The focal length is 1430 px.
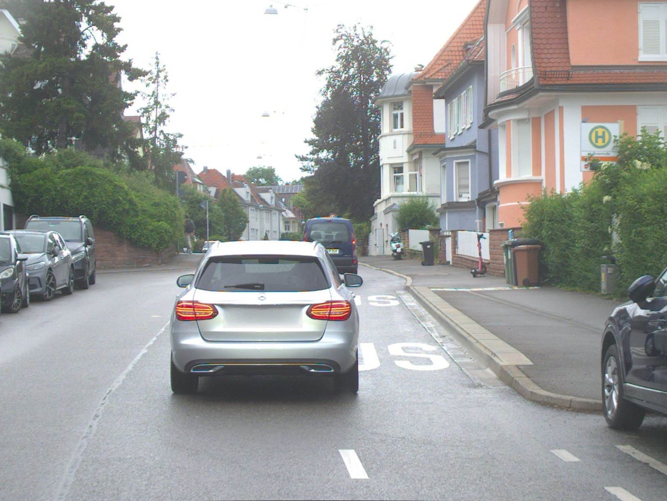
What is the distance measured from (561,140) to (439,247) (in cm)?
1067

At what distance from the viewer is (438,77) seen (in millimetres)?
71830

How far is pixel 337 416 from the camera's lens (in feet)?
40.0

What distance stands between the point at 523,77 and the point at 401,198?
2822 cm

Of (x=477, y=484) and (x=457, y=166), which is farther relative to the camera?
(x=457, y=166)

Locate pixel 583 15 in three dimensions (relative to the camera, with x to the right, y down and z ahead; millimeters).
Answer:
(7393, -6886, 42318)

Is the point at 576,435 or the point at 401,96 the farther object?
the point at 401,96

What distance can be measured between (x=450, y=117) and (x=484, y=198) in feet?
49.1

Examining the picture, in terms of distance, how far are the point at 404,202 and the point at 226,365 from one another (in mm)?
60113

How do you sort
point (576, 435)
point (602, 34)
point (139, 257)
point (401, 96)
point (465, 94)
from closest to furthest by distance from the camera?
point (576, 435), point (602, 34), point (139, 257), point (465, 94), point (401, 96)

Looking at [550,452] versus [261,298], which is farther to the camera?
[261,298]

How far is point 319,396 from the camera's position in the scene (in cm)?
1247

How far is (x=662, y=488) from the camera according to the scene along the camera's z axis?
8.70m

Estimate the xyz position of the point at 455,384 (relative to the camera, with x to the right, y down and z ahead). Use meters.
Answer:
(1.23, 1.34, 14.44)

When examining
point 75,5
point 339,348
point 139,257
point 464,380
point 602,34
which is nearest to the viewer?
point 339,348

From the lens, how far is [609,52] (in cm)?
4232

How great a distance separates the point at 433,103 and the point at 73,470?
6433 centimetres

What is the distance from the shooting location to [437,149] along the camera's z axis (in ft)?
237

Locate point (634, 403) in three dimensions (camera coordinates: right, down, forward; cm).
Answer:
(228, 115, 1084)

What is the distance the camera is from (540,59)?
47490 mm

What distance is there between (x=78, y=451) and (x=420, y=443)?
8.30ft

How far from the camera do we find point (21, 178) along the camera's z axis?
5304cm

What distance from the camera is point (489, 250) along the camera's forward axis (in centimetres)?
4590
